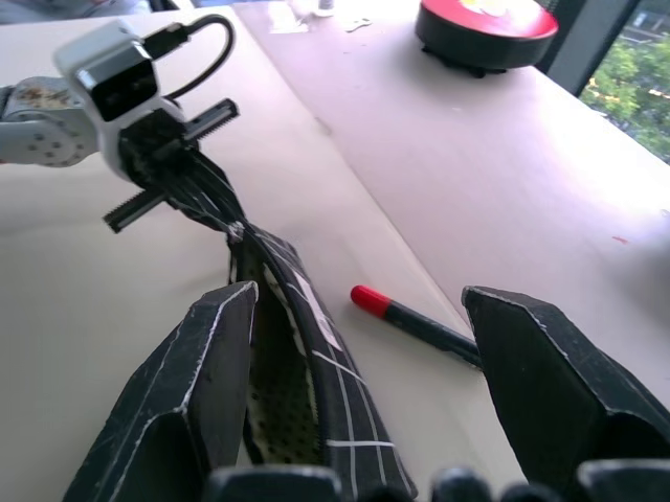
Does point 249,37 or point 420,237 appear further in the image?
point 249,37

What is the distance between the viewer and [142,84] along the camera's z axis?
0.25 meters

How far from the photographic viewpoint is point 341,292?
13.61 inches

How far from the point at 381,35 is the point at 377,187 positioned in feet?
1.14

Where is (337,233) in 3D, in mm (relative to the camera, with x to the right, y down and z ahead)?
(7, -16, 386)

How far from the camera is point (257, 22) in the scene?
631 mm

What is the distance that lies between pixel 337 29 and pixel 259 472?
0.70 metres

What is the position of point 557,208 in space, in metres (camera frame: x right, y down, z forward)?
(0.245, -0.045, 0.442)

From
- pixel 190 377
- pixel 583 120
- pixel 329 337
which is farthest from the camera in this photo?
pixel 583 120

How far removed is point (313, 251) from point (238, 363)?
0.29 metres

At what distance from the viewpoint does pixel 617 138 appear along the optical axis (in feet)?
1.77

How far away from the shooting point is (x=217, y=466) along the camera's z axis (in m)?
0.07

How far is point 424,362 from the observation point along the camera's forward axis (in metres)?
0.31

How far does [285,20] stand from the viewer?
643 millimetres

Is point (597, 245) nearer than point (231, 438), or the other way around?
point (231, 438)

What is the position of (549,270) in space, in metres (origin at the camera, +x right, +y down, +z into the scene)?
(0.206, 0.019, 0.387)

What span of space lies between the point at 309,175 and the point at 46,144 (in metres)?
0.23

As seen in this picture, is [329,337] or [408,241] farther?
[408,241]

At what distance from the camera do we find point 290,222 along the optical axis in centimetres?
38.8

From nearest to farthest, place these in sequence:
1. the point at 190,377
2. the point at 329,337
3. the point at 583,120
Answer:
the point at 190,377 < the point at 329,337 < the point at 583,120

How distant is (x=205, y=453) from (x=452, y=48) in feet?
1.98

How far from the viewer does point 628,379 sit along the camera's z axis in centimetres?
6.1

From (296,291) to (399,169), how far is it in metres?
0.29
